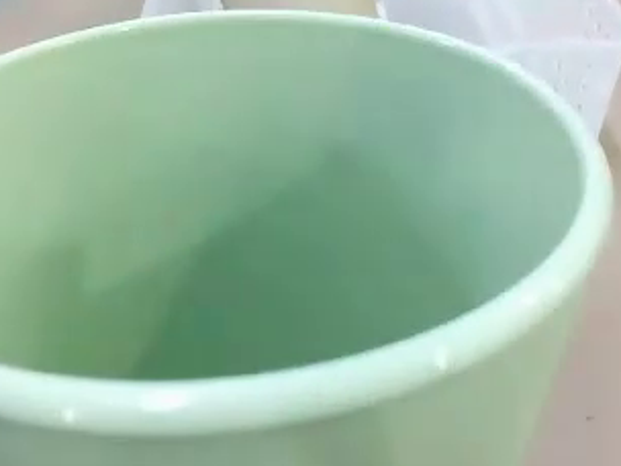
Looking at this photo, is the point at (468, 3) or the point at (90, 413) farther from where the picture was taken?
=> The point at (468, 3)
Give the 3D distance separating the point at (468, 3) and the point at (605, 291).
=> 0.273 m
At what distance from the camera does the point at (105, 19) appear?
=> 0.540 m
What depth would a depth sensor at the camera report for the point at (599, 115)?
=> 0.311 m
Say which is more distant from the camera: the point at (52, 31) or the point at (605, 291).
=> The point at (52, 31)
